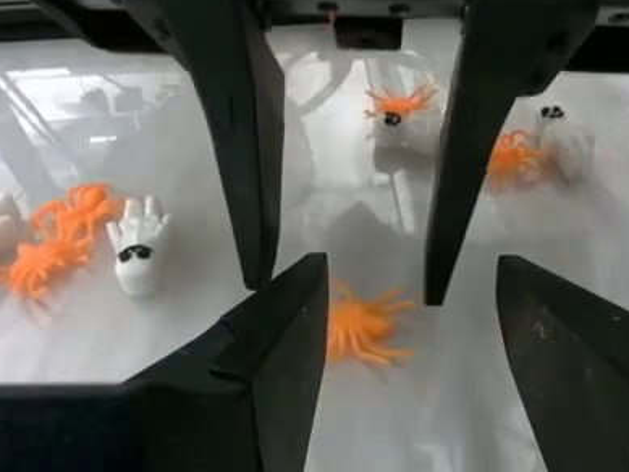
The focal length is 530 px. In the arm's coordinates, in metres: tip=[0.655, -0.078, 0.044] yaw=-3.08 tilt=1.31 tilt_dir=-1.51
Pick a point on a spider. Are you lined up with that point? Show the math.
Spider: at (359, 319)
Going straight down, the gripper lands at: (409, 372)
Offset right in the image ~ -0.012 m
Offset up in the image ~ 0.015 m
Image right, in the arm's axes = (cos(yaw), sin(yaw)) = (cos(-3.08), sin(-3.08)) = (-0.998, -0.062)
Image up, in the arm's axes = (-sin(yaw), cos(yaw)) = (0.062, -0.998)
Move = offset right * image right + offset up * image up = -0.012 * (-0.998, -0.062) + 0.015 * (0.062, -0.998) = (0.013, -0.014) m
Goal = tip + move = (0.655, -0.078) + (0.013, -0.014) = (0.668, -0.092) m
Length of the move = sqrt(0.013**2 + (-0.014)**2) = 0.019 m
Lined up (within 0.02 m)? 0.019 < 0.02, so yes
